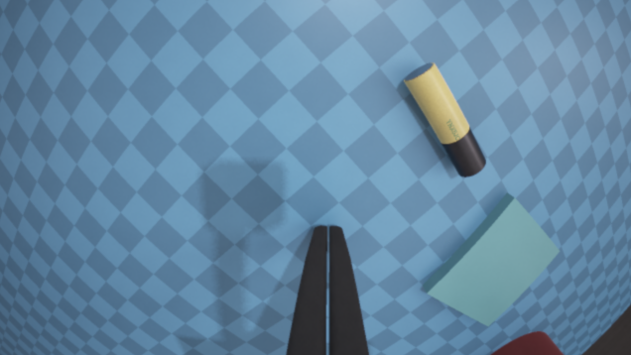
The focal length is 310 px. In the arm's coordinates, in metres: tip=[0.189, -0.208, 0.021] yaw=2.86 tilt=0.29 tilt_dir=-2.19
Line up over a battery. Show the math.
Battery: at (445, 119)
Where the gripper would land: (327, 227)
Gap right in the image ≈ 0.045 m
Gap up in the image ≈ 0.052 m
Image right, in the arm's axes = (cos(yaw), sin(yaw)) = (cos(2.86), sin(2.86)) = (-0.961, 0.278)
Image up, in the arm's axes = (-sin(yaw), cos(yaw)) = (-0.278, -0.961)
Move = gap right × image right + gap up × image up = 0.045 × (-0.961, 0.278) + 0.052 × (-0.278, -0.961) = (-0.058, -0.037) m
Target = tip + move = (0.189, -0.208) + (-0.058, -0.037) = (0.131, -0.245) m
Distance to move = √((-0.058)² + (-0.037)²) = 0.069 m
Lined up before moving (within 0.02 m)? 0.069 ≥ 0.02, so no
